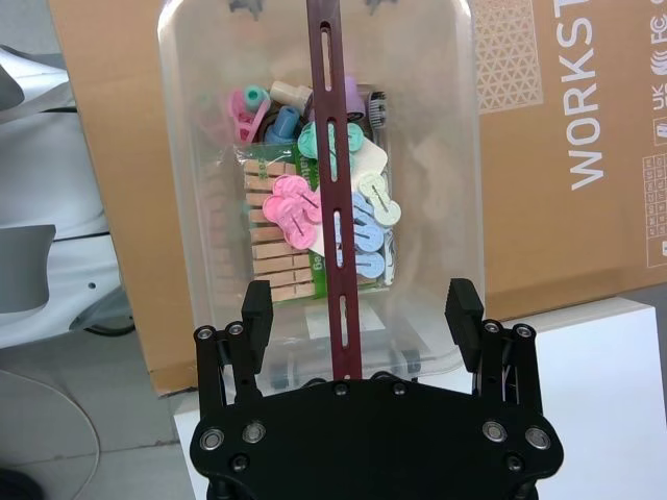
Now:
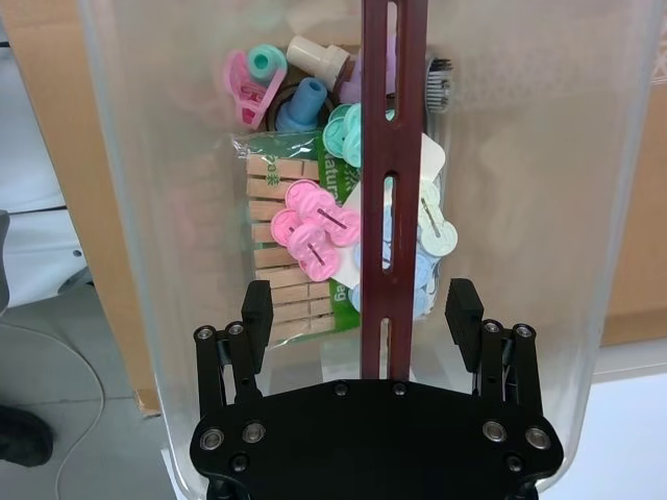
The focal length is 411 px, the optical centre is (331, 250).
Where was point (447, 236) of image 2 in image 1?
[393, 211]
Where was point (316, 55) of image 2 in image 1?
[290, 92]
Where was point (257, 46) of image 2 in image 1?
[250, 85]
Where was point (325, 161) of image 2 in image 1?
[301, 163]
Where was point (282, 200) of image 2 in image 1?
[271, 191]
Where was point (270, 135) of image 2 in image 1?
[260, 145]
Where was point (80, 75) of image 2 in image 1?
[122, 115]
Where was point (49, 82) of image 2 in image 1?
[99, 121]
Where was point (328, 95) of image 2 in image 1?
[300, 118]
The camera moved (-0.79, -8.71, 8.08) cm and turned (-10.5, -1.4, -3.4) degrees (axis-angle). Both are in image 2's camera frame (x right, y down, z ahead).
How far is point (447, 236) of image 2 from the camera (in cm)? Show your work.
Same point in image 1: (393, 211)
Lens distortion: small
Corrected for the turn = (393, 211) rotated by (10.5, 1.4, 3.4) degrees = (410, 137)
Disparity in y = 137 − 236 = -99 px
Pixels from centre = 137 − 250 = -113 px
Depth = (focal length × move down − pixels from centre × move ahead) / disparity = (411 × (-8.71) − (-113) × 8.08) / (-99) = (-3579.81 − (-913.04)) / (-99) = -2666.77 / (-99) = 26.9 cm
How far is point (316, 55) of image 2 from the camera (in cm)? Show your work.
Same point in image 1: (290, 92)
Lens distortion: small
Corrected for the turn = (290, 92) rotated by (10.5, 1.4, 3.4) degrees = (309, -4)
Disparity in y = -4 − 55 = -59 px
Pixels from centre = -4 − 250 = -254 px
Depth = (focal length × move down − pixels from centre × move ahead) / disparity = (411 × (-8.71) − (-254) × 8.08) / (-59) = (-3579.81 − (-2052.32)) / (-59) = -1527.49 / (-59) = 25.9 cm
